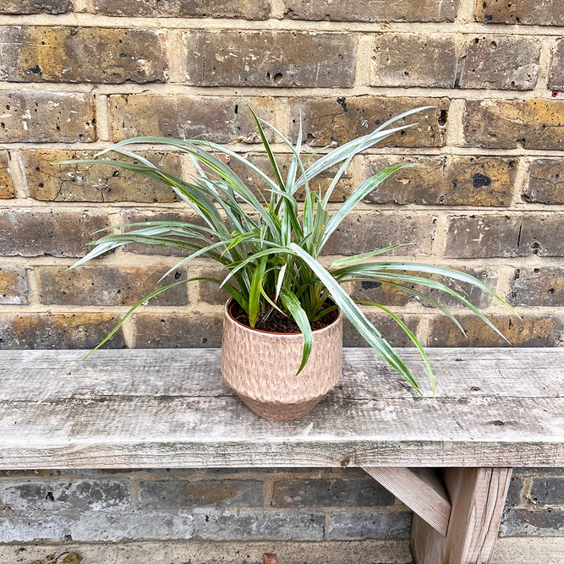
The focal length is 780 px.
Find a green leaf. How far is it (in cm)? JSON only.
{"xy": [356, 315], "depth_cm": 79.8}
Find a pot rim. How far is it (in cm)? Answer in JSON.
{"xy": [275, 333], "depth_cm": 85.5}
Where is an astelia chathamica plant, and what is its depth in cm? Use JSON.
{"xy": [280, 235], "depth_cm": 87.6}
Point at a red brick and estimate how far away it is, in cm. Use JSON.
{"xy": [271, 59], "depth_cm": 96.9}
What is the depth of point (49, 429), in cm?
90.6
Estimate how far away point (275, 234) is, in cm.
87.2
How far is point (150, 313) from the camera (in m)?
1.085
